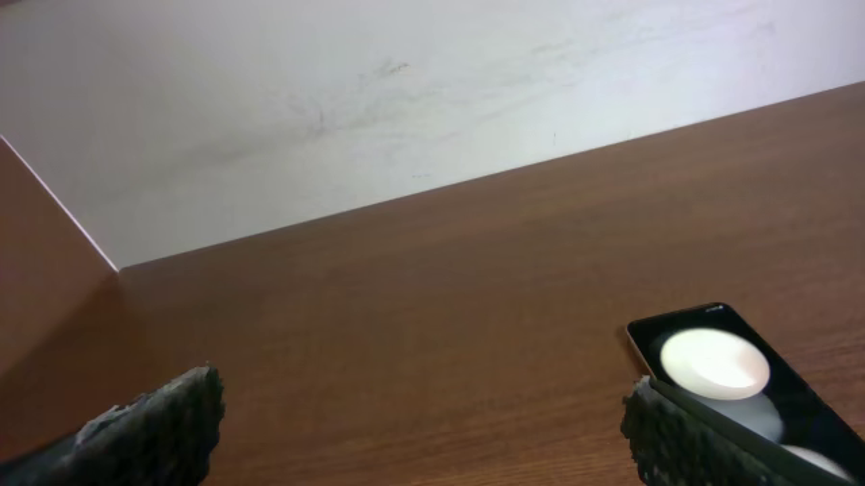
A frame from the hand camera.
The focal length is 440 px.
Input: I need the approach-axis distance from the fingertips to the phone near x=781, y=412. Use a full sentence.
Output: To be level with the phone near x=781, y=412, the gripper must still advance 9.8 cm.
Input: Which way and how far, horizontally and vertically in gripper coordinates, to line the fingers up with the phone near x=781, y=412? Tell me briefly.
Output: The gripper should go 18.7 cm right and 11.1 cm down.
